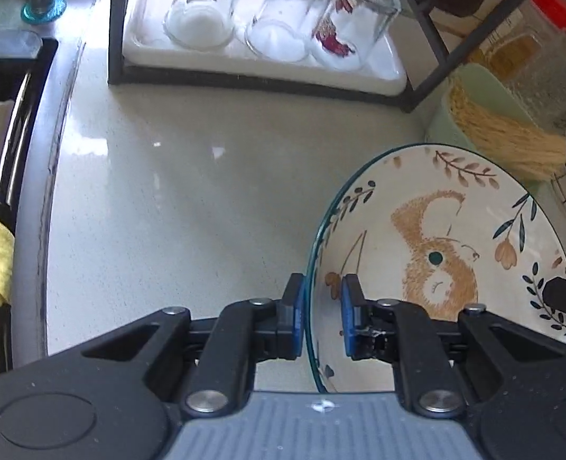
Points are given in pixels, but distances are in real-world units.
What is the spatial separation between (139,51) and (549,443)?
31.9 cm

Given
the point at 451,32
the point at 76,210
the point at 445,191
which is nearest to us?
the point at 445,191

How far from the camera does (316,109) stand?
33.7 cm

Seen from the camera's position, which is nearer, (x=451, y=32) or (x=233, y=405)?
(x=233, y=405)

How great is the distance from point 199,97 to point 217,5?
0.092 m

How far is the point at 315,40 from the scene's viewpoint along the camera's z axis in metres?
0.340

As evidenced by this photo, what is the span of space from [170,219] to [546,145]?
1.129 ft

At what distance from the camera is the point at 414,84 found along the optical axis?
0.407 metres

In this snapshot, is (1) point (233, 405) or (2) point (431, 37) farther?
(2) point (431, 37)

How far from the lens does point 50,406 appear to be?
0.056 meters

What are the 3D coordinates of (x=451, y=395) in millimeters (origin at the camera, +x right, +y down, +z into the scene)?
(28, 29, 60)

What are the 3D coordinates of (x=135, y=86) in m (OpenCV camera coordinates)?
(-0.117, -0.107, 0.281)

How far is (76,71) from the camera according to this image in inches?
10.55

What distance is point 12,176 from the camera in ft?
0.771

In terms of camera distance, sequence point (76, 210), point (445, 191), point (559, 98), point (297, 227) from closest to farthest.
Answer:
point (445, 191) → point (76, 210) → point (297, 227) → point (559, 98)

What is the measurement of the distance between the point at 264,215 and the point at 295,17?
18.3 cm

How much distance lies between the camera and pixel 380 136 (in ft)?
1.163

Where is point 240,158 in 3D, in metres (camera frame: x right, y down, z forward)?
(-0.032, -0.053, 0.292)

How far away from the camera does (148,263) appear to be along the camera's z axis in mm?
244

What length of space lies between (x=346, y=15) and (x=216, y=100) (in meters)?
0.138

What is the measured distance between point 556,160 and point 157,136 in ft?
1.184

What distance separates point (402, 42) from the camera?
1.420 ft

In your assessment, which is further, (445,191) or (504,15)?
(504,15)
